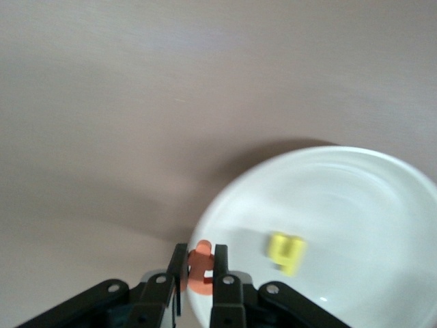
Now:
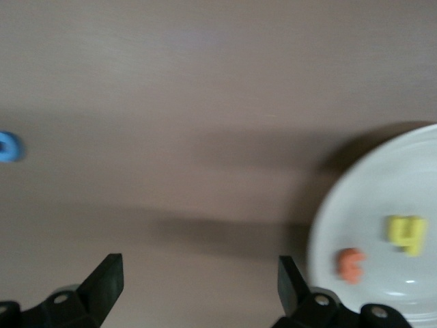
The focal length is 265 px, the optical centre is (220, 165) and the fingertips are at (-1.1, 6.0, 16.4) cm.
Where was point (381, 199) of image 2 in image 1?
[267, 212]
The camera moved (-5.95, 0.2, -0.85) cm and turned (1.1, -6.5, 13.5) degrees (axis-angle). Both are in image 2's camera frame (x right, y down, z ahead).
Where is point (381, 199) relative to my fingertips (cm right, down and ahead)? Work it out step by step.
Same point in image 1: (267, 212)
Lens distortion: small
With the camera's turn undone = (267, 212) rotated by (-1.1, 6.5, -13.5) degrees = (309, 202)
Disparity in x = 309 - 381 = -72 px
Pixels from centre = 309 - 220 = 89 px
Depth = (focal length * move right - pixels from centre * move ahead) / disparity = (265 * (-5.95) - 89 * (-0.85)) / (-72) = (-1576.75 - (-75.65)) / (-72) = -1501.1 / (-72) = 20.8 cm
Right of the camera: about 12.8 cm
Down from the camera: about 2.7 cm
From the fingertips = (right, down, depth) - fingertips = (12.8, 2.7, 20.8) - (-1.1, 6.0, 16.4) = (13.9, -3.3, 4.4) cm
Would the fingertips close on that exact spot? no
